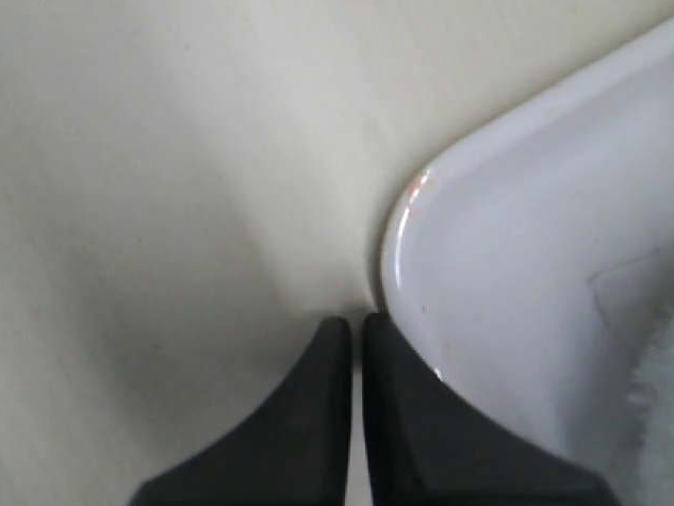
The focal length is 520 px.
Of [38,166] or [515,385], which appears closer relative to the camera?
[38,166]

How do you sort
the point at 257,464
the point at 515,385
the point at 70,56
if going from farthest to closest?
the point at 515,385, the point at 70,56, the point at 257,464

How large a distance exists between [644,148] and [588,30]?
34 mm

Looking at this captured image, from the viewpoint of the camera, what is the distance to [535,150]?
5.22 inches

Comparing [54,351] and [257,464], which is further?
[54,351]

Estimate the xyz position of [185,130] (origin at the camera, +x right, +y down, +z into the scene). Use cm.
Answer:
(-3.5, -2.9, 12.2)

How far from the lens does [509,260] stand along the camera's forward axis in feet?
0.441

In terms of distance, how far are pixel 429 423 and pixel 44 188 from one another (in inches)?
3.85

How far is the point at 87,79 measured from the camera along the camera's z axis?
0.385 feet

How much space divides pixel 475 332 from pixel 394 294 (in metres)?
0.024

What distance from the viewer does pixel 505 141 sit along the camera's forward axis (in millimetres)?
132

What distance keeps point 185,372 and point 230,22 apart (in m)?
0.083

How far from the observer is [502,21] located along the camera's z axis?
13.2cm

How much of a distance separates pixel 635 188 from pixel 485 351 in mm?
58

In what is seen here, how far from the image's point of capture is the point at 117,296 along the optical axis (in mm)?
123

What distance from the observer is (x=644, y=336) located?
0.466ft

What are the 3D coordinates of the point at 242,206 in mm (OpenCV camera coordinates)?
(-23, -11, 126)

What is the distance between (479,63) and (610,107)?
0.119 feet

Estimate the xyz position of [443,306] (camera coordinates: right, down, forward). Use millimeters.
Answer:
(27, 13, 132)

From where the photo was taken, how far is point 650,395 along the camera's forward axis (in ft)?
0.469

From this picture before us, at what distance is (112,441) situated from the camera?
126mm

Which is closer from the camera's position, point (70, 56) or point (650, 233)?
point (70, 56)

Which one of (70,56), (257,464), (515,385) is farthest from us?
(515,385)
